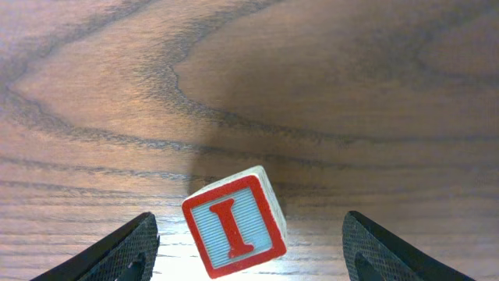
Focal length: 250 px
Wrist-cam up/down from the gripper axis toward the cube seen at column 232, row 213 ... Up
